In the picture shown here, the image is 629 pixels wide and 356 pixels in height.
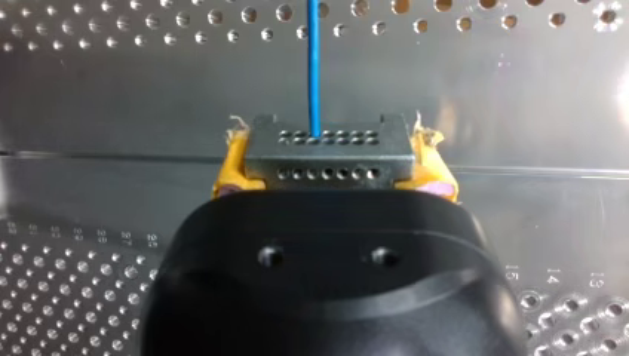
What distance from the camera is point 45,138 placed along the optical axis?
29.9 centimetres

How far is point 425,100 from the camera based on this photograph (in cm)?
22.5

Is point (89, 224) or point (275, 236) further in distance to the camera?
point (89, 224)

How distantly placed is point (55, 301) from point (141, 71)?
0.632 feet

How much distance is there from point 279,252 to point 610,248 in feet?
0.68

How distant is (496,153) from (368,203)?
0.16 m

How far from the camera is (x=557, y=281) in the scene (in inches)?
9.03

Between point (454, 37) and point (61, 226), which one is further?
point (61, 226)

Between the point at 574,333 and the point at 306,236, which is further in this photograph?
the point at 574,333

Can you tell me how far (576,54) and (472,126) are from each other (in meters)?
0.05

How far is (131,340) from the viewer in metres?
0.32

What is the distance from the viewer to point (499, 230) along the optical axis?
23.1 centimetres

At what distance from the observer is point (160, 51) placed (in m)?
0.26

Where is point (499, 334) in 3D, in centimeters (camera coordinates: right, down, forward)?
(3.0, 2.5, 7.2)

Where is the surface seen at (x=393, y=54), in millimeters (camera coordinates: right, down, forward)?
(40, -65, 224)

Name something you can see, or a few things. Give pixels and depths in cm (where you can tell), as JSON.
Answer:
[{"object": "blue cable", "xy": [312, 67]}, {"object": "grey connector", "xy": [331, 144], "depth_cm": 12.7}]

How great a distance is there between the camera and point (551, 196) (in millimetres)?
220

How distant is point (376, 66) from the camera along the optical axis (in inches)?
8.98
